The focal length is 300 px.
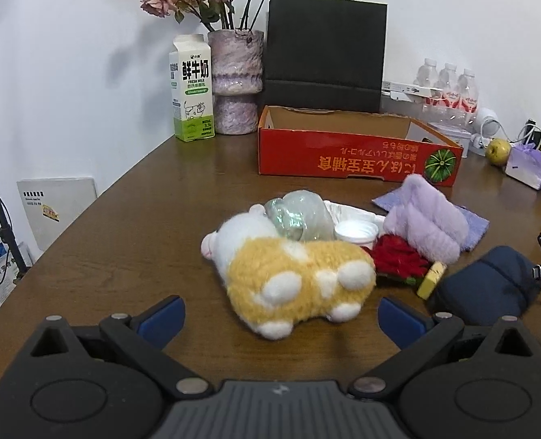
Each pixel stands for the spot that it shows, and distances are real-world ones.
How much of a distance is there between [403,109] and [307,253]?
576 millimetres

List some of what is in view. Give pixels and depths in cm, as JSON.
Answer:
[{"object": "red open cardboard box", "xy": [348, 160], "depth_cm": 42.8}, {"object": "black paper bag", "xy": [326, 54], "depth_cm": 56.6}, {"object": "milk carton", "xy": [192, 91], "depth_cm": 57.6}, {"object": "yellow-and-white plush toy", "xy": [295, 277], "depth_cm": 17.5}, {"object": "shiny plastic bag", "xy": [299, 217], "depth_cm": 24.9}, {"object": "white cap", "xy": [356, 233], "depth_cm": 26.2}]

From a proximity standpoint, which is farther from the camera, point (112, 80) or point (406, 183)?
point (112, 80)

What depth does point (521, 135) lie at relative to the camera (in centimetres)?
68.0

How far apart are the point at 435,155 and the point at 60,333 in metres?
0.487

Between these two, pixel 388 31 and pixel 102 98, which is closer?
pixel 388 31

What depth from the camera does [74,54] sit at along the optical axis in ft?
2.183

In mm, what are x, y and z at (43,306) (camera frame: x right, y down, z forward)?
(-201, 76, 204)

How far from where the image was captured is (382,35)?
0.521m

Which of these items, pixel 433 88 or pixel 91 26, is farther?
pixel 91 26

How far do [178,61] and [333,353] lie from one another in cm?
58.2

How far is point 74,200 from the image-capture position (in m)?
0.899

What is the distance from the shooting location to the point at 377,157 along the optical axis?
0.423 meters

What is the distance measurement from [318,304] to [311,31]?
57.8 centimetres

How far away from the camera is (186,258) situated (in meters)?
0.273

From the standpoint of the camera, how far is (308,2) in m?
0.517

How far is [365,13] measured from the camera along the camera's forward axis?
0.506m

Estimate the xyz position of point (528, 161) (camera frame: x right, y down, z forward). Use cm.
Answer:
(56.8, -13.1, 47.9)
